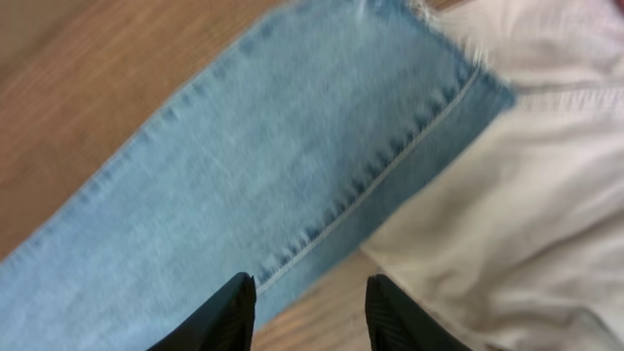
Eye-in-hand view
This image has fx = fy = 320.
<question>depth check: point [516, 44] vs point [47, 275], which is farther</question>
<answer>Point [47, 275]</answer>
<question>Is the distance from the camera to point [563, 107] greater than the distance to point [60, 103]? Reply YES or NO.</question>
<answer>NO</answer>
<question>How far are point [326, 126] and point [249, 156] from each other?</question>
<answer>Roughly 5.5 cm</answer>
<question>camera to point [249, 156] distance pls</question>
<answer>Roughly 21.0 cm</answer>
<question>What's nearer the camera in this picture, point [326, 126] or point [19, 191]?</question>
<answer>Point [326, 126]</answer>
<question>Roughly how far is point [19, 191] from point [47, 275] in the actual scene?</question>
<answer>Roughly 7.1 cm</answer>
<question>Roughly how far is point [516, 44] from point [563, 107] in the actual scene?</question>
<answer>Roughly 4.1 cm</answer>
